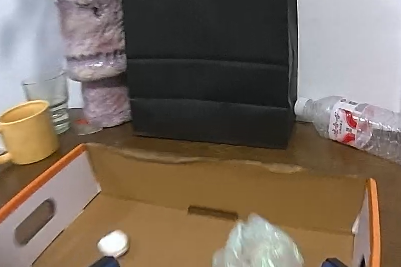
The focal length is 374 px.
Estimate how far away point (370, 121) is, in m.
0.491
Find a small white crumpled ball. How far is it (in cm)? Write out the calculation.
Location: (113, 243)
Opposite edges: (99, 252), (128, 237)
Apparent size = √((128 - 99)² + (252 - 237)²) = 33 px
Real size ≈ 3.3 cm
Distance = focal length × real size / apparent size = 374 × 3.3 / 33 = 37.4 cm
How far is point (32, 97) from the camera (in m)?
0.602
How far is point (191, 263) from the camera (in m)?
0.351
